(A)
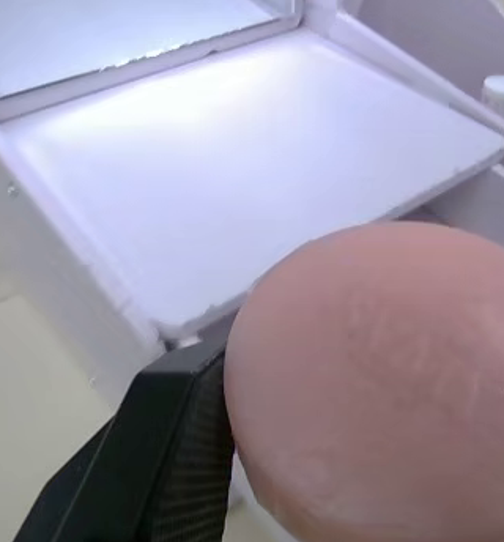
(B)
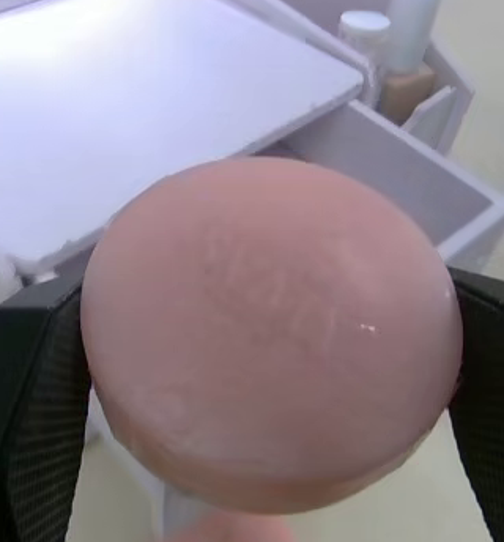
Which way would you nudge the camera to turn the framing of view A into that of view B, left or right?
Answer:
right
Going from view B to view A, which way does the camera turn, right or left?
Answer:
left
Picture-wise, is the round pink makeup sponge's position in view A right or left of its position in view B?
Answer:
right
